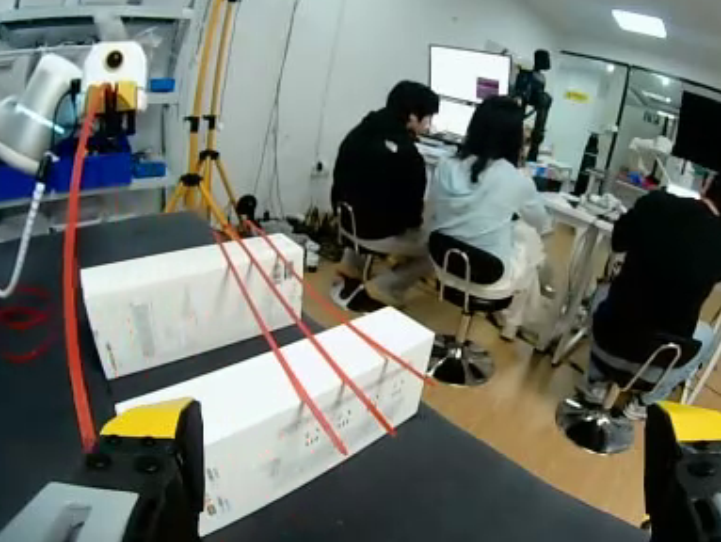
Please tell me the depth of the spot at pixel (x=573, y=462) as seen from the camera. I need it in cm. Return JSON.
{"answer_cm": 121.8}

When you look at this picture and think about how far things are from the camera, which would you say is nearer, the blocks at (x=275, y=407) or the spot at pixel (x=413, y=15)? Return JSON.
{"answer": "blocks at (x=275, y=407)"}

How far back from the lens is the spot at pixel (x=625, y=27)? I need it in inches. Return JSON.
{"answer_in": 127.1}

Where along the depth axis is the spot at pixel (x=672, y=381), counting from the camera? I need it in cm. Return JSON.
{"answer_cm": 105.2}

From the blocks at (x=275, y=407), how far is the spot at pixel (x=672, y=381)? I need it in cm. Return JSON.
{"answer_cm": 143.0}

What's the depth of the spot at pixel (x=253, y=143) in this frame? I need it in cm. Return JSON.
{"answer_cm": 257.0}

